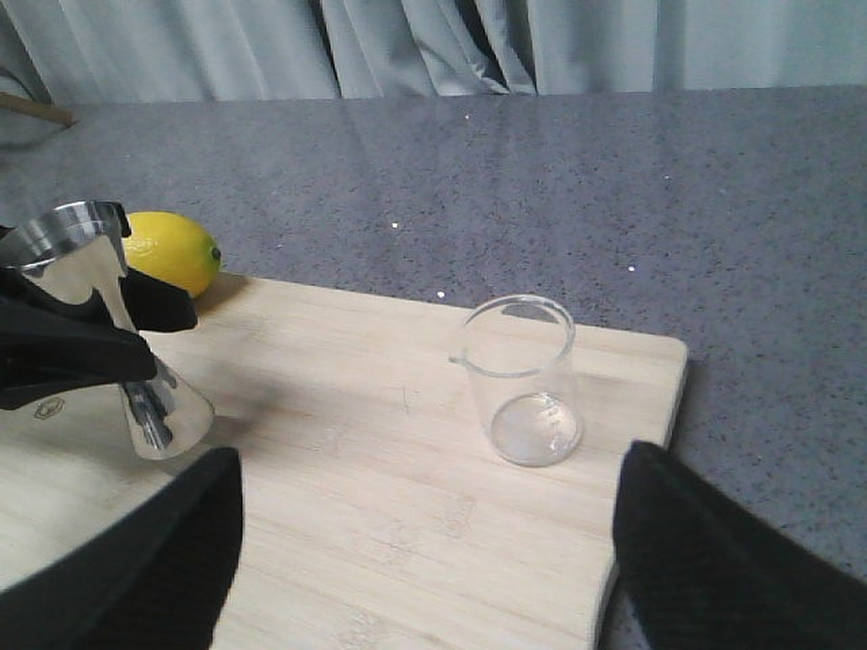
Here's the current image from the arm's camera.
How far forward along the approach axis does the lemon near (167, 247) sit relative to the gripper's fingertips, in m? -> 0.299 metres
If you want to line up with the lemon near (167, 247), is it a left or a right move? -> Left
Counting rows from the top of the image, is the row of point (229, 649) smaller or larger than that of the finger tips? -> Larger
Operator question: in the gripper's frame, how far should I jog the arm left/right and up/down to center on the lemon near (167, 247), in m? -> Left by 0.162 metres / down by 0.036 metres
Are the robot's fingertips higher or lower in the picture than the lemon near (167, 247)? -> Lower
